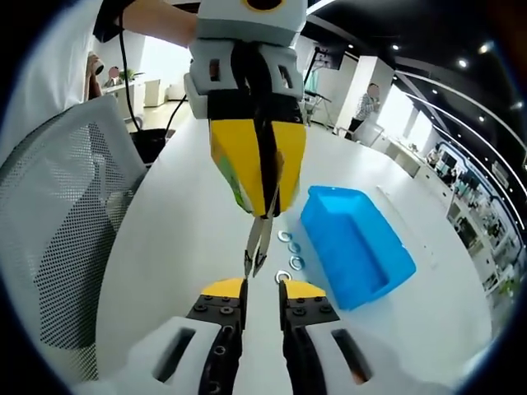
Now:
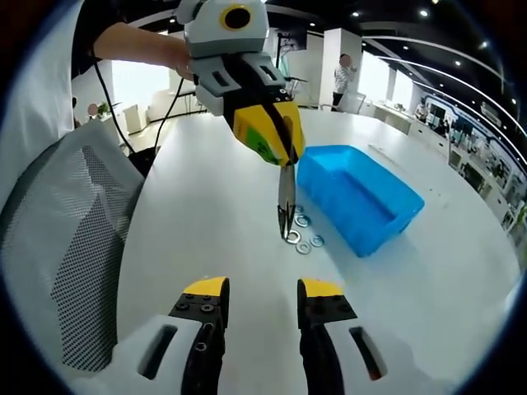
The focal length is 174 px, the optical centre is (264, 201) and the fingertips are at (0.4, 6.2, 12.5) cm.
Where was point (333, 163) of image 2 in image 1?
[340, 206]
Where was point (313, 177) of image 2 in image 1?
[317, 218]
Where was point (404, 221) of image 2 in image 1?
[394, 285]
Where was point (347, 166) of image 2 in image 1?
[353, 212]
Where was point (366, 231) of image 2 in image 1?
[355, 292]
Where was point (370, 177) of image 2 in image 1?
[372, 230]
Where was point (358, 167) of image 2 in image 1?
[364, 216]
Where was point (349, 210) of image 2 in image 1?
[345, 262]
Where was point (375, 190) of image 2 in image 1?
[374, 246]
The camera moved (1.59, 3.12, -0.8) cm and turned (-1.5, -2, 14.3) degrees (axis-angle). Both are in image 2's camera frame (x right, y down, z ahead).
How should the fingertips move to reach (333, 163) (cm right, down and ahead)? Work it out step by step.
Match in image 1: (340, 206)
Lens distortion: too large to triangulate
Depth: about 27.1 cm
Right of the camera: about 11.6 cm
Down from the camera: about -6.4 cm
Offset = (right, down, depth) - fingertips = (11.6, -6.4, 27.1) - (0.4, 6.2, 12.5) = (11.2, -12.6, 14.6) cm
Between the fingers? no
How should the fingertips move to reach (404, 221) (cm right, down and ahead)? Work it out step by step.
Match in image 1: (394, 285)
Lens distortion: too large to triangulate
Depth: about 13.6 cm
Right of the camera: about 14.5 cm
Down from the camera: about 2.1 cm
Offset = (right, down, depth) - fingertips = (14.5, 2.1, 13.6) - (0.4, 6.2, 12.5) = (14.1, -4.1, 1.1) cm
Between the fingers? no
